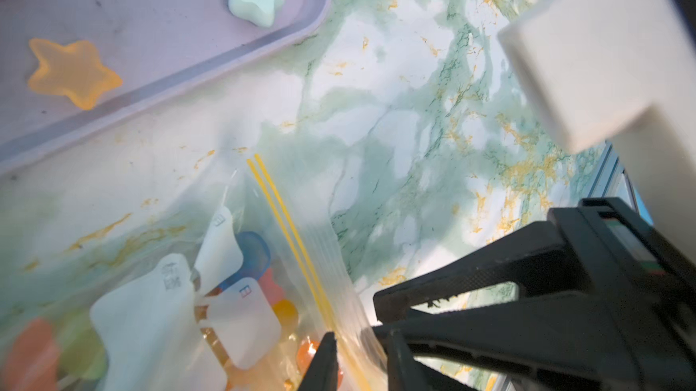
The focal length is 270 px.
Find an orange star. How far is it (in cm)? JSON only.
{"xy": [71, 73], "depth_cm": 8.6}
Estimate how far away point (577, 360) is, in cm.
6.3
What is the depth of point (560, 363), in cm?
6.5
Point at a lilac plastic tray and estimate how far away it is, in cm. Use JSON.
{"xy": [156, 20], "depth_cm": 10.3}
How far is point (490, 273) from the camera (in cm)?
10.4
